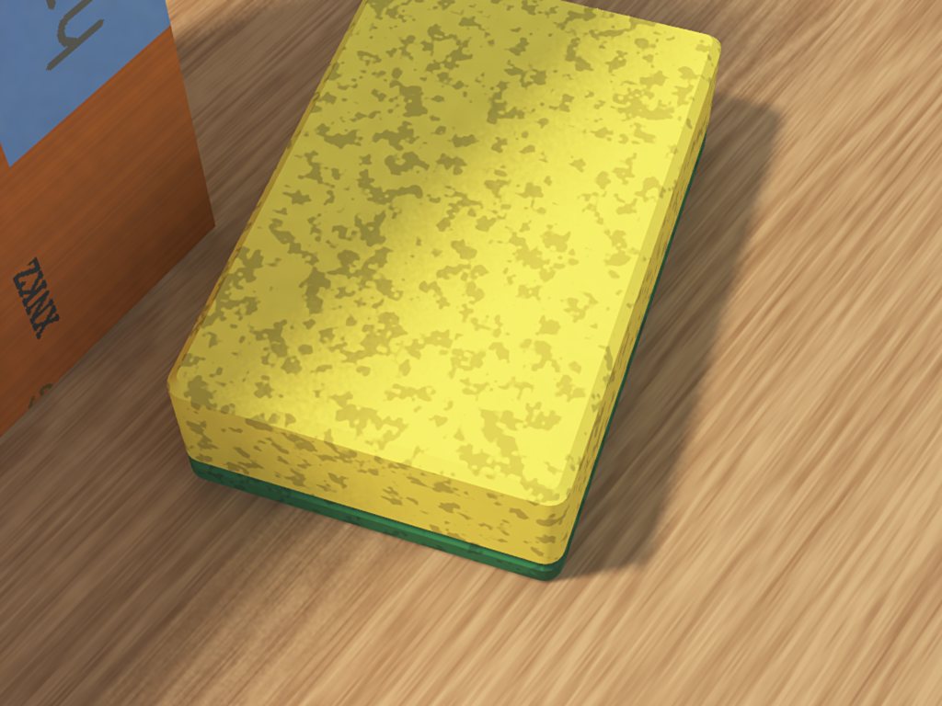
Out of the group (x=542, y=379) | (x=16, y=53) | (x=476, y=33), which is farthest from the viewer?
(x=476, y=33)

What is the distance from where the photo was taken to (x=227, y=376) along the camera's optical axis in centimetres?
28.4

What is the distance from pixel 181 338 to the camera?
0.327m

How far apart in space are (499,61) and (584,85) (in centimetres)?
1.8

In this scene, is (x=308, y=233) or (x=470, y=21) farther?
(x=470, y=21)

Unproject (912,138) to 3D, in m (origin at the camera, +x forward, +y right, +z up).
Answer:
(0.355, 0.096, 0.047)

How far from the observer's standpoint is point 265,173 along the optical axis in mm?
350

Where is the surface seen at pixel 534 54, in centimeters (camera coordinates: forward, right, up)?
(32.5, 1.3, 5.9)

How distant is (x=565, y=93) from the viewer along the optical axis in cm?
31.9

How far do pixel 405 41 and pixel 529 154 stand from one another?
38mm

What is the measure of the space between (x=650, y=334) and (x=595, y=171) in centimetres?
3.8

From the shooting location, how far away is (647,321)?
329 millimetres

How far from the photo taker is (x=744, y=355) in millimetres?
324

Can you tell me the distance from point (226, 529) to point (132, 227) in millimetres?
62

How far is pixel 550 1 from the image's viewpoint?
0.333m

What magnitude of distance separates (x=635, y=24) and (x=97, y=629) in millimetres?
157

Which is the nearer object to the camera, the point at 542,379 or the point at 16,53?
the point at 16,53

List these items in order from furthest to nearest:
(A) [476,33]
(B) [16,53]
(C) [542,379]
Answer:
1. (A) [476,33]
2. (C) [542,379]
3. (B) [16,53]

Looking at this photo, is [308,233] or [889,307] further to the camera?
[889,307]

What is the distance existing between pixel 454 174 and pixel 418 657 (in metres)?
0.090

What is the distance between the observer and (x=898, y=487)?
30.8cm

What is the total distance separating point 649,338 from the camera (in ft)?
1.070

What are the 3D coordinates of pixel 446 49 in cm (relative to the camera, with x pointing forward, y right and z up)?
(32.6, -0.5, 6.1)
